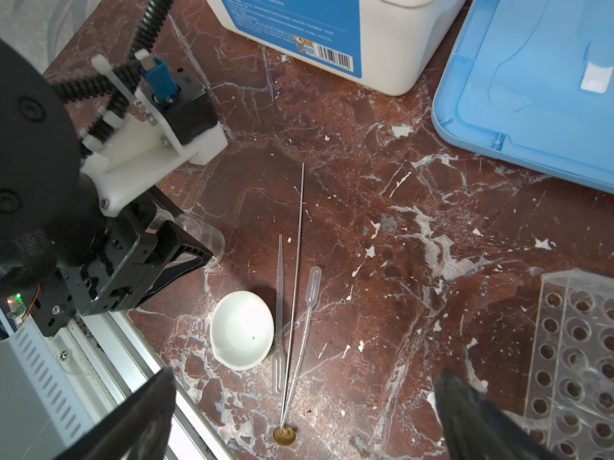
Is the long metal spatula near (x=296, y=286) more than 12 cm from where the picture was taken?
Yes
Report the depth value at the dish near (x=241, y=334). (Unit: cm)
25.5
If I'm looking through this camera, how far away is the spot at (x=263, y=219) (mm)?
285
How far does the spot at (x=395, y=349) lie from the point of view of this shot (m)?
0.231
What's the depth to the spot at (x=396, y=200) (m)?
0.259
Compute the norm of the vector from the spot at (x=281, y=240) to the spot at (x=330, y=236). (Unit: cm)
5.3
